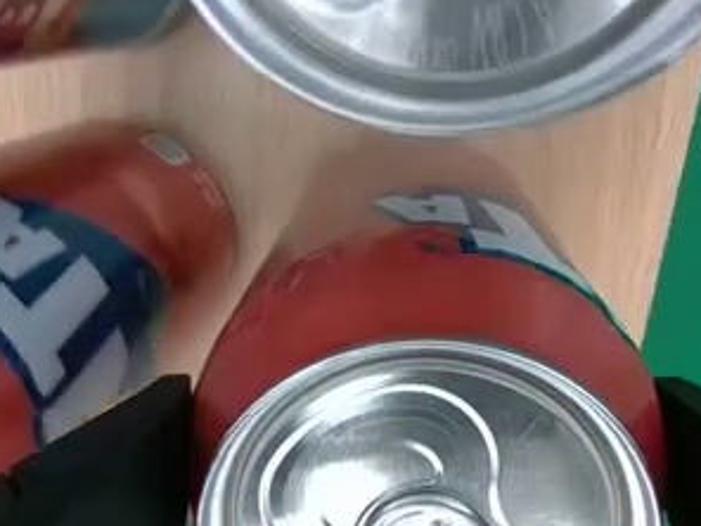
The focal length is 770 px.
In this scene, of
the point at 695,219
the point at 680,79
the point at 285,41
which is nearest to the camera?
the point at 285,41

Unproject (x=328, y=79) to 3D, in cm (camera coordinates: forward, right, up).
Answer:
(6.5, -0.2, 1.6)

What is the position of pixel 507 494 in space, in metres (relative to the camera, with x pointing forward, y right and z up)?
(0.086, 0.018, -0.026)

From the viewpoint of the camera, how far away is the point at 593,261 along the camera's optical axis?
0.20m

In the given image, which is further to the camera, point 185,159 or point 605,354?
point 185,159

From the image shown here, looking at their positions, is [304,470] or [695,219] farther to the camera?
[695,219]

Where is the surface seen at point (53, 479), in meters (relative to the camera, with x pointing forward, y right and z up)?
(0.073, -0.029, -0.021)

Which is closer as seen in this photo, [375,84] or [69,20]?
[375,84]

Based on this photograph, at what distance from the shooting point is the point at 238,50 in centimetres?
6.5

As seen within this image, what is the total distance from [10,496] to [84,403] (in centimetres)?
5.7

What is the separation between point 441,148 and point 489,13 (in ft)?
0.43

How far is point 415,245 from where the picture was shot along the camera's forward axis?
0.10m

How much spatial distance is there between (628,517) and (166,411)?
0.06 meters

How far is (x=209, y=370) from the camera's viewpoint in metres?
0.10

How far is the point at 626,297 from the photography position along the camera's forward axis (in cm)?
19.9

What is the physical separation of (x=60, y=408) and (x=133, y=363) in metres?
0.03

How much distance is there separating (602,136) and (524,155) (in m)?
0.02

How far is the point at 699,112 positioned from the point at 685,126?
47 mm

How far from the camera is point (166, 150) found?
18.9 centimetres

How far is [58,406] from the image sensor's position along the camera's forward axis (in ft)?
0.39

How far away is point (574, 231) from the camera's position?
0.20 m

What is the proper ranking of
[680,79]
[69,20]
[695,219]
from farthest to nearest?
1. [695,219]
2. [680,79]
3. [69,20]

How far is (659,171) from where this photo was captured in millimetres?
188
